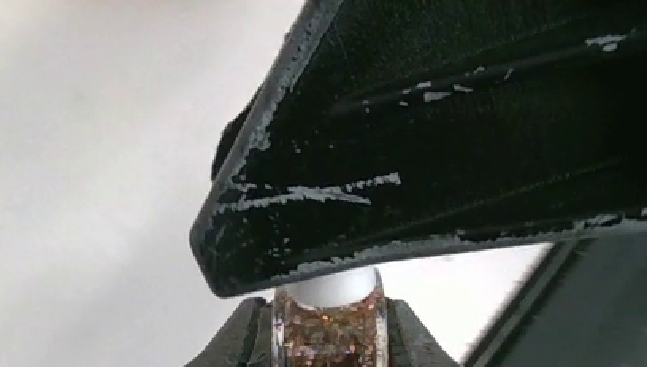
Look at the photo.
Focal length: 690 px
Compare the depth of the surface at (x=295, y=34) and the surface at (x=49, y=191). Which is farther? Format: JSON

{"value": "surface at (x=49, y=191)"}

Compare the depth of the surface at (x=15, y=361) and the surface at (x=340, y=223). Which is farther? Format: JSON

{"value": "surface at (x=15, y=361)"}

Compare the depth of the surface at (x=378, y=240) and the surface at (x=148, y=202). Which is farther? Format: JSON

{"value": "surface at (x=148, y=202)"}

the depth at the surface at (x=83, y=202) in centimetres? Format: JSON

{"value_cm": 31.9}

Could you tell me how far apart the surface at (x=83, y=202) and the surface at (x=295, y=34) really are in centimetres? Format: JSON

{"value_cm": 24.6}

